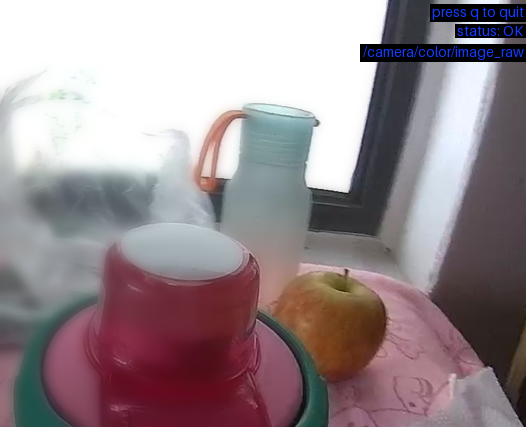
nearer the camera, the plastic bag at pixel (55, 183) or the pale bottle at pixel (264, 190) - the plastic bag
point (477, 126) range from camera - 49 cm
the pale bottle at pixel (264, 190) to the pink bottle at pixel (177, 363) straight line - 29 cm
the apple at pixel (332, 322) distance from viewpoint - 35 cm
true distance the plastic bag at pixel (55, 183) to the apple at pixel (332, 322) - 20 cm
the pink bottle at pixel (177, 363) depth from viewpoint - 9 cm
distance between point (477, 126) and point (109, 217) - 35 cm
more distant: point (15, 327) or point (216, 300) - point (15, 327)
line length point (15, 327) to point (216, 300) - 30 cm
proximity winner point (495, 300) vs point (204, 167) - point (204, 167)
